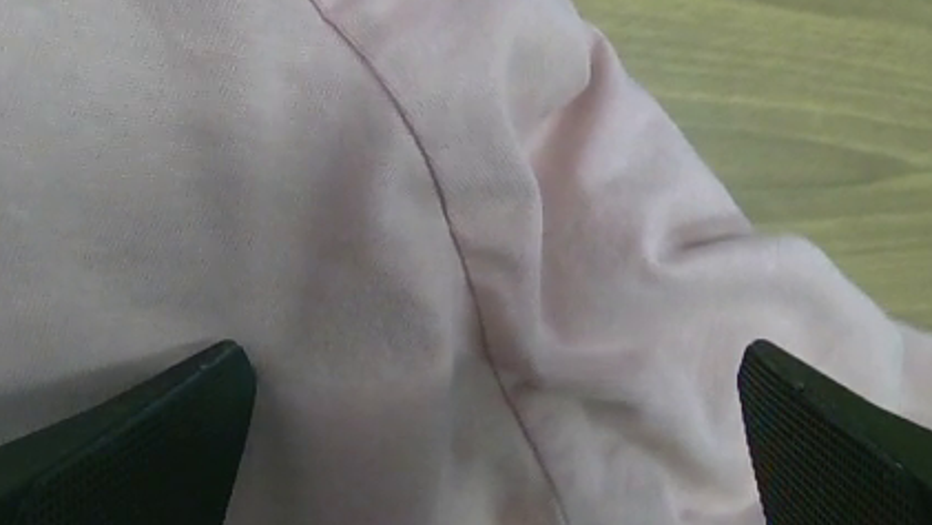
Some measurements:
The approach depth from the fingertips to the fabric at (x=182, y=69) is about 37 millimetres.
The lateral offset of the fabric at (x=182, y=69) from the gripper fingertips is 52 millimetres left.
